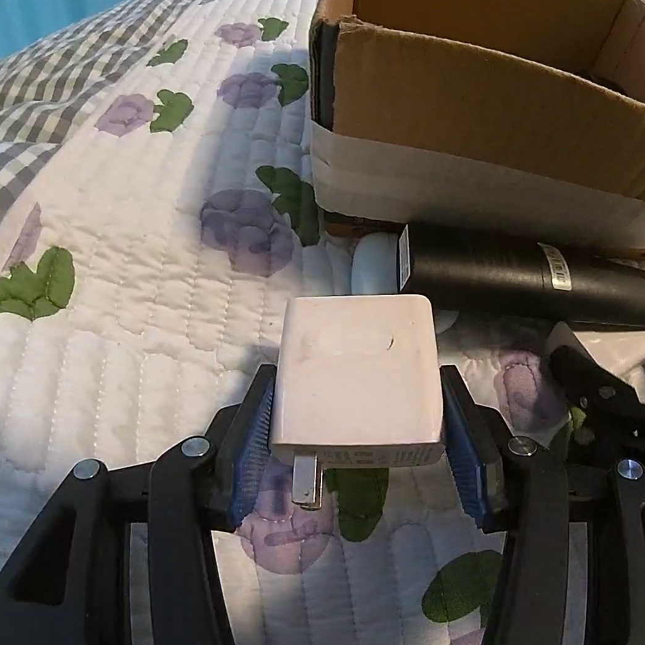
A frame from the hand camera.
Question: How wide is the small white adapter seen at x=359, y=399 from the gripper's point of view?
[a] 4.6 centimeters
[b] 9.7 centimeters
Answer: [a] 4.6 centimeters

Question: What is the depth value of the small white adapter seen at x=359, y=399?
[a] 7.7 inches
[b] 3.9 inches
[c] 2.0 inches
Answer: [b] 3.9 inches

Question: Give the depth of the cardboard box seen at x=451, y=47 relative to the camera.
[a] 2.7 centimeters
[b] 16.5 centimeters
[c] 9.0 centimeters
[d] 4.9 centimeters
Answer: [c] 9.0 centimeters

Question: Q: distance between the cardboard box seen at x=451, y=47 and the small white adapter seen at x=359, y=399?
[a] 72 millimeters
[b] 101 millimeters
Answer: [b] 101 millimeters

